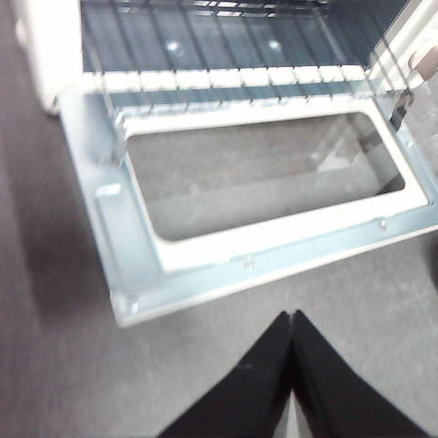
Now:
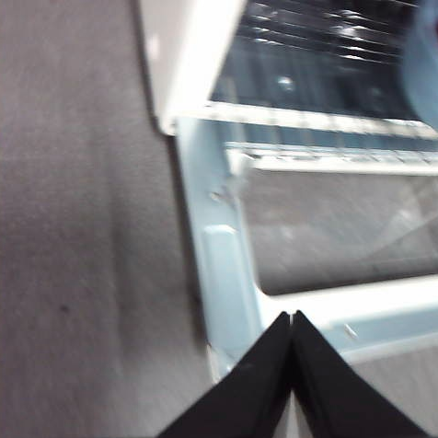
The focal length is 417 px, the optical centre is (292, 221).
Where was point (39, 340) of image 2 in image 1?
out of view
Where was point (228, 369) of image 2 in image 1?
[129, 308]
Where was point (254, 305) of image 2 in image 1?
[152, 253]
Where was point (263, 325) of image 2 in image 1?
[164, 268]
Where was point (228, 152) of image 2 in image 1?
[114, 119]
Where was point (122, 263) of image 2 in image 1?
[30, 237]
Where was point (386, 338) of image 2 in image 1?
[286, 263]
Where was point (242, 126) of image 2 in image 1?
[126, 93]
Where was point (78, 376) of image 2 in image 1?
[0, 339]
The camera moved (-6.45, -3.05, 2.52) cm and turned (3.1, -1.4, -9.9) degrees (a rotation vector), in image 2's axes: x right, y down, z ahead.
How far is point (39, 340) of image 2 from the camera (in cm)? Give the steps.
Match in image 1: out of view, so can't triangulate
Depth by eye: about 22.7 cm
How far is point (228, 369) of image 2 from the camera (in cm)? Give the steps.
Match in image 1: (129, 308)
Lens distortion: small
Corrected for the turn = (129, 308) rotated by (-3.1, 1.4, 9.9) degrees = (124, 302)
Disparity in x = 124 - 228 = -104 px
Pixels from centre = 124 - 292 = -168 px
Depth = (focal length * move right - pixels from centre * move ahead) / disparity = (417 * (-6.45) - (-168) * 2.52) / (-104) = (-2689.65 - (-423.36)) / (-104) = -2266.29 / (-104) = 21.8 cm
